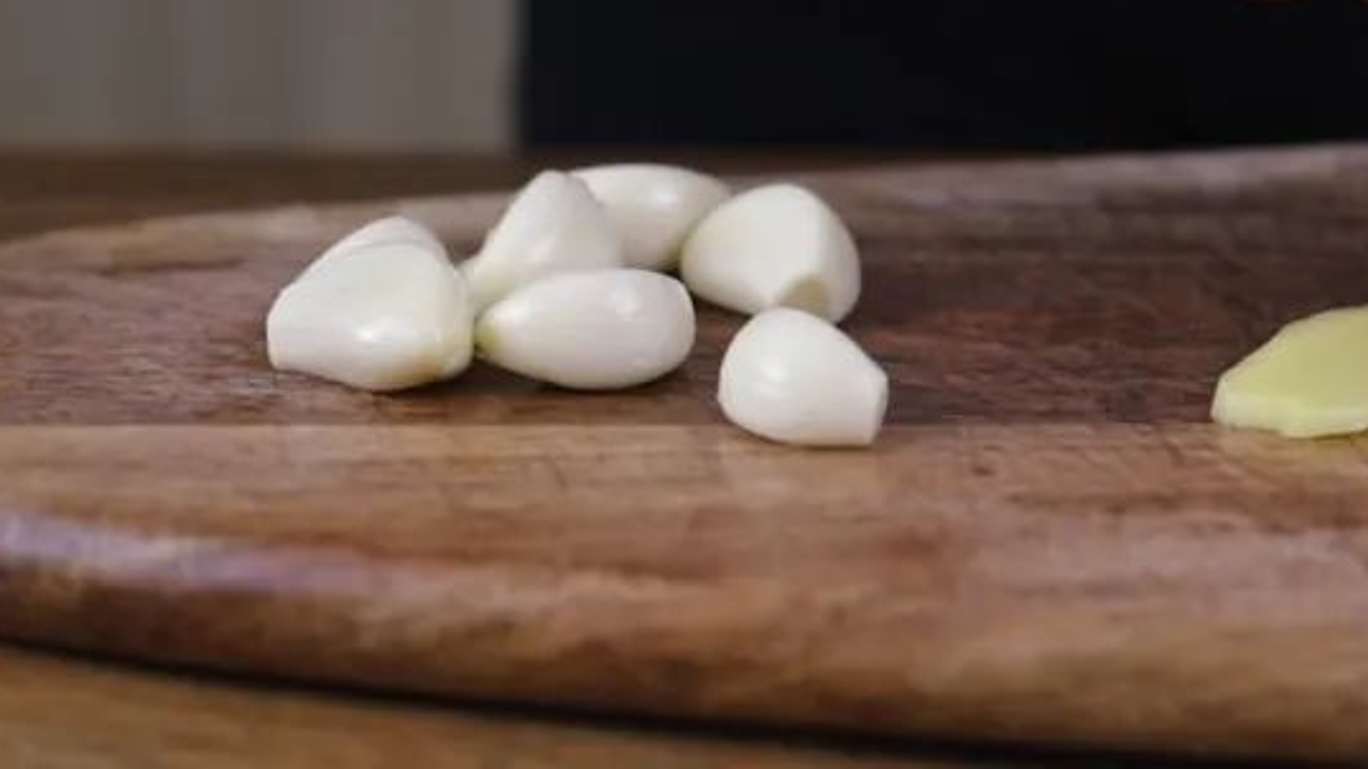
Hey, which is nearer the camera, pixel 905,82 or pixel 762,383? Pixel 762,383.
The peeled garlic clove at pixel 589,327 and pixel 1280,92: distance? 8.0 inches.
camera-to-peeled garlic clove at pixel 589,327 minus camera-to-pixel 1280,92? -7.2 inches.
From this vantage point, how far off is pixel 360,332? 21.9 inches.
